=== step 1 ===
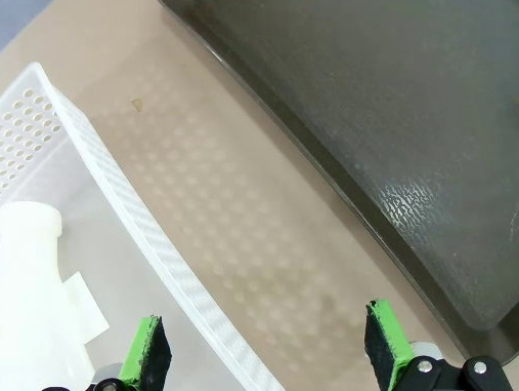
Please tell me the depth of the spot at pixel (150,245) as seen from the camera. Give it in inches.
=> 7.5 inches
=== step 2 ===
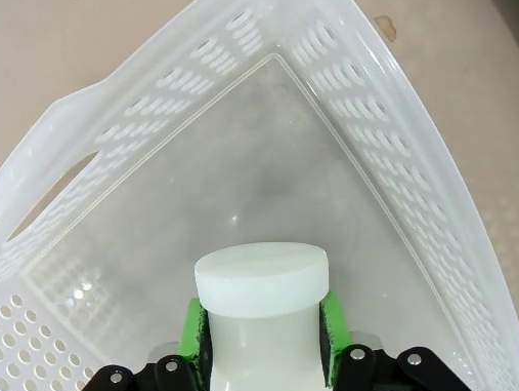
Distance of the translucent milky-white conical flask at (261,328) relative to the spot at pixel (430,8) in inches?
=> 5.9 inches
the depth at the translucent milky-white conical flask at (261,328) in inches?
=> 4.7 inches
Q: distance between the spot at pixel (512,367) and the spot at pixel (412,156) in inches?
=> 4.6 inches
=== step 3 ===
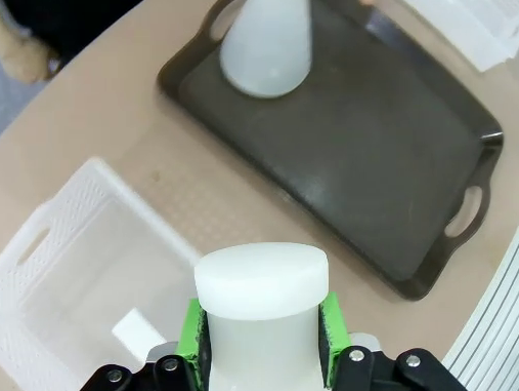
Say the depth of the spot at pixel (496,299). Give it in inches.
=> 22.7 inches
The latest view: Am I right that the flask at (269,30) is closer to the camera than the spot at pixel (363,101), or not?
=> yep
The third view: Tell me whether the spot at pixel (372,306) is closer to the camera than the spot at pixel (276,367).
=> nope
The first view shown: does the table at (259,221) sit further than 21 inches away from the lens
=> nope
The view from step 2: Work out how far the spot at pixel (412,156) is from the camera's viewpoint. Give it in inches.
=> 3.8 inches
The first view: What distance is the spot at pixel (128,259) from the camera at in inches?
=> 9.9 inches
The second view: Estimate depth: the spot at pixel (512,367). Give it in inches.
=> 5.0 inches
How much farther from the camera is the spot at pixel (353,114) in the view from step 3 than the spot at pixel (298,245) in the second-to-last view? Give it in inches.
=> 11.4 inches
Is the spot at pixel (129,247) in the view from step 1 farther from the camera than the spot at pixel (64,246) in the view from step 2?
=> yep
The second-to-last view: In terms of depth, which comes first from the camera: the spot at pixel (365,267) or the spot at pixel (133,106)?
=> the spot at pixel (133,106)
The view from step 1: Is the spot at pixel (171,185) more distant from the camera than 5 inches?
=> yep
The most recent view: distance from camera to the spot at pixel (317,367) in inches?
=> 5.1 inches
